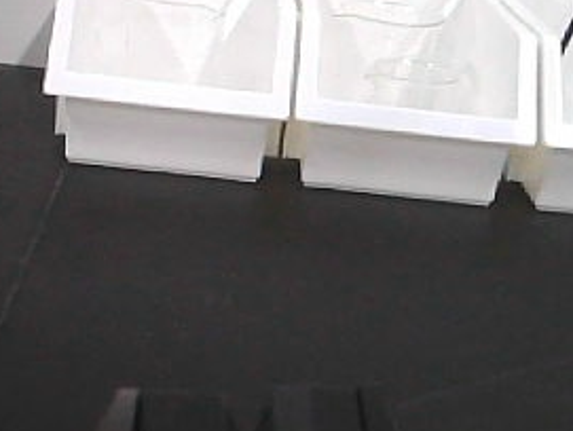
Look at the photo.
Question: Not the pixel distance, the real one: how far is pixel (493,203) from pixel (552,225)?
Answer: About 4.3 centimetres apart.

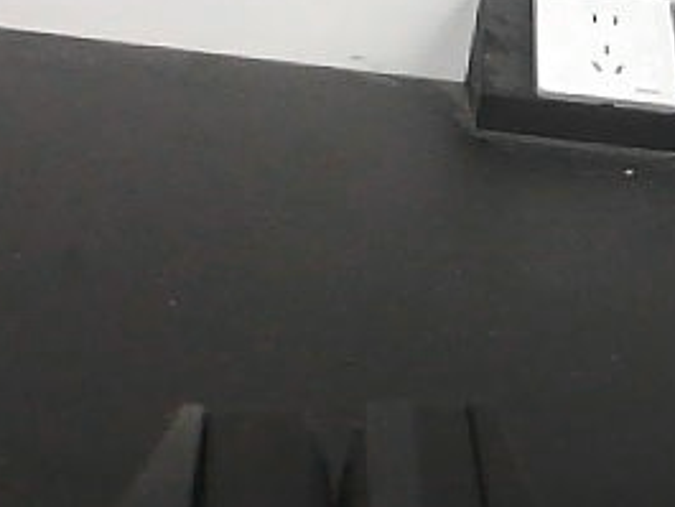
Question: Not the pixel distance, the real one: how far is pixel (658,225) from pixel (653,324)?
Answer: About 11.2 centimetres apart.

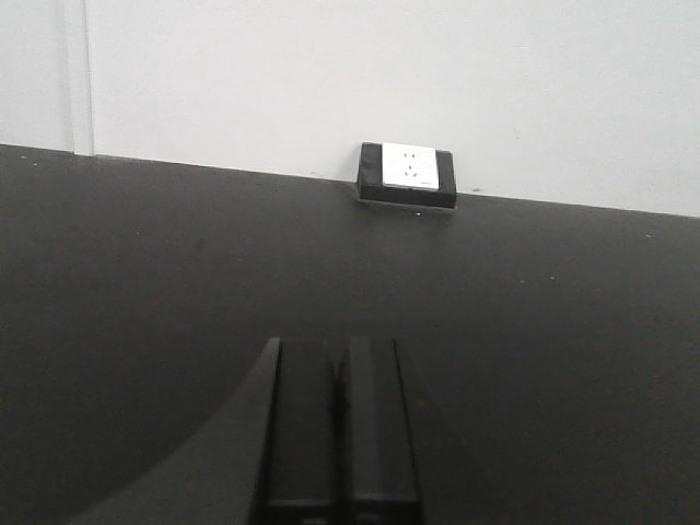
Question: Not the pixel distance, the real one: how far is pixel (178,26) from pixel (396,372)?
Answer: About 80.7 centimetres apart.

